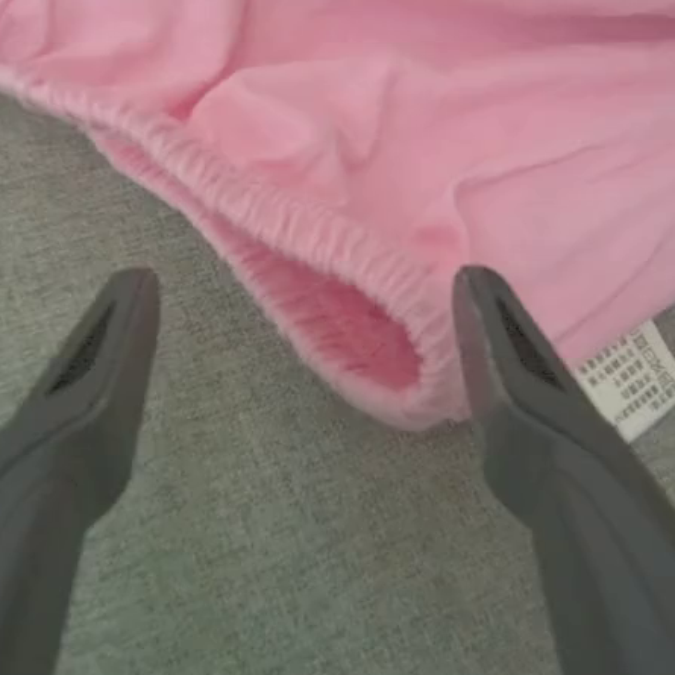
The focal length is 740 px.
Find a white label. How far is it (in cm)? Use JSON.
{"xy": [633, 379], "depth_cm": 15.4}
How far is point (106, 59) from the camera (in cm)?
15.1
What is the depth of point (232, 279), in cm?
14.9
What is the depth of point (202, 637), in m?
0.121
